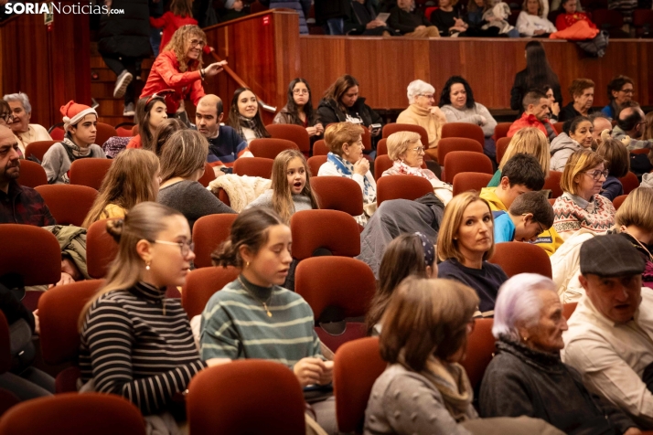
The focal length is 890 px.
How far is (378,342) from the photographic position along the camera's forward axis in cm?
229

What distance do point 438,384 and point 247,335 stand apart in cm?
58

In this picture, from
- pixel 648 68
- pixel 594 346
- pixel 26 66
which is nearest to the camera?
pixel 594 346

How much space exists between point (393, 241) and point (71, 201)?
5.72 feet

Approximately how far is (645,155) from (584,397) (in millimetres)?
4135

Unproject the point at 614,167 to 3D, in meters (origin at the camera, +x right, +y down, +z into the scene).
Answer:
(1.73, -0.30, 5.33)

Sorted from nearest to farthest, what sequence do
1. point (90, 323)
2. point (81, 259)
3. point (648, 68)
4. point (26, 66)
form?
point (90, 323) < point (81, 259) < point (26, 66) < point (648, 68)

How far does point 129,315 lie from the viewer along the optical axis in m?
2.18

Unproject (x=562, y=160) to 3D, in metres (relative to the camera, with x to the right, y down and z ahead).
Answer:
(1.57, -0.38, 5.90)

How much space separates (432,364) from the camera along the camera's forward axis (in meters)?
2.13

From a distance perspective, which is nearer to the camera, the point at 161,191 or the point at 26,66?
the point at 161,191

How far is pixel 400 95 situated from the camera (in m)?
8.33

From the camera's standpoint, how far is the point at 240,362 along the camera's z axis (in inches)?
80.4

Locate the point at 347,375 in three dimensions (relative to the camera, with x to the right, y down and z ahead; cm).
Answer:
(5, 39, 219)

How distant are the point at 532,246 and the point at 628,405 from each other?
3.16 ft

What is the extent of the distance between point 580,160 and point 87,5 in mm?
4605

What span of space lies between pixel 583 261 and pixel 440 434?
0.97 metres

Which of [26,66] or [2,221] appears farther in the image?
[26,66]

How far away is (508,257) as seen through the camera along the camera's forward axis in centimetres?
339

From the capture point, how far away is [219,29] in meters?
8.23

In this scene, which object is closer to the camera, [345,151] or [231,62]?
[345,151]

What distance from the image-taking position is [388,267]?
2703 millimetres

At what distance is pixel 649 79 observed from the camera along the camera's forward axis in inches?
369
